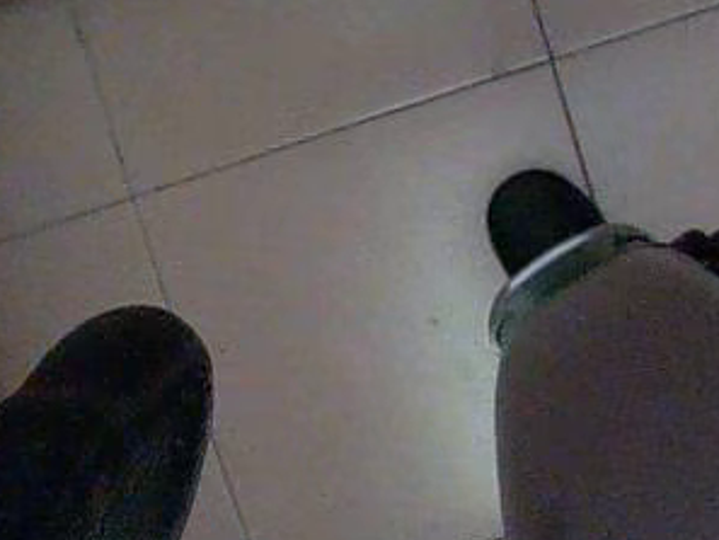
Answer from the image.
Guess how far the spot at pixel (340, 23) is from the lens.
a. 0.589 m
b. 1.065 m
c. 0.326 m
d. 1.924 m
a
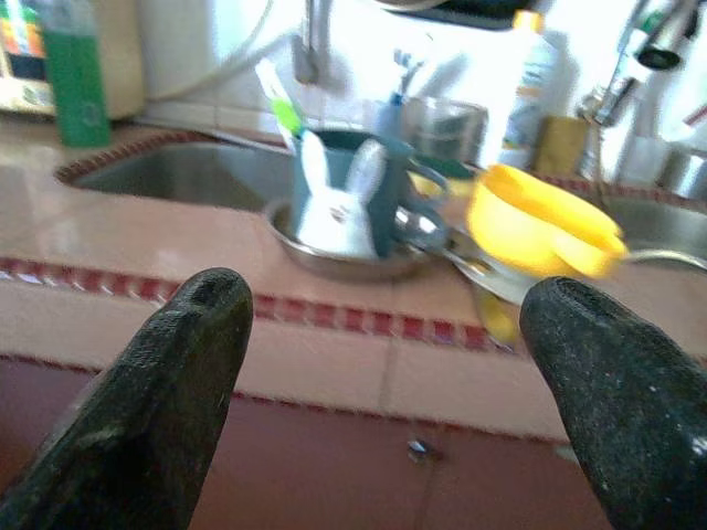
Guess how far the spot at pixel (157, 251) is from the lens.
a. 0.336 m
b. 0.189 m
a
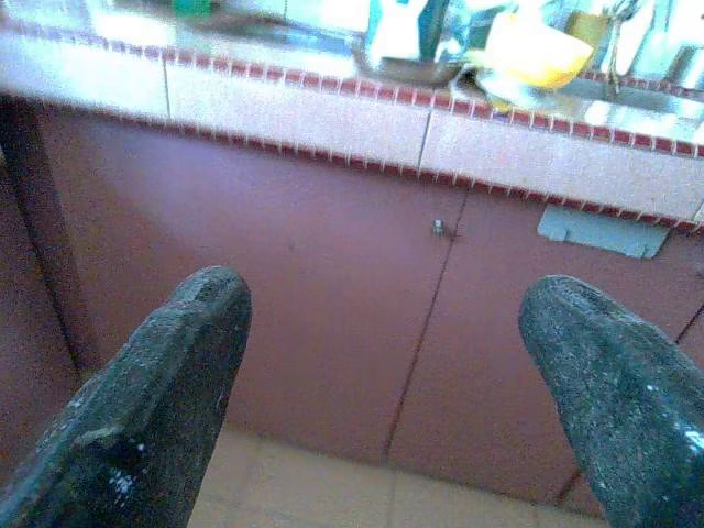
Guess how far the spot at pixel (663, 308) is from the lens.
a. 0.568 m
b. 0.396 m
a
